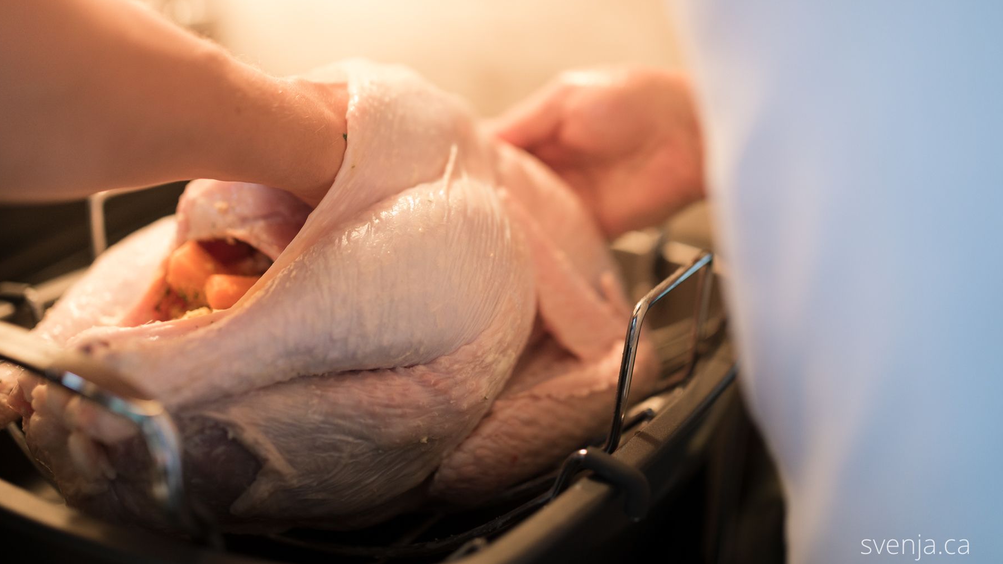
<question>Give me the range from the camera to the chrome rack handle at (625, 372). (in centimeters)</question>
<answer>Its depth is about 46.0 cm.</answer>
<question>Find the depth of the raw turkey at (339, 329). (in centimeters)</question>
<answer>43.3 cm from the camera.</answer>
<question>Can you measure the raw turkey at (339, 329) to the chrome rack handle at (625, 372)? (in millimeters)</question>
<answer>The distance is about 146 mm.</answer>
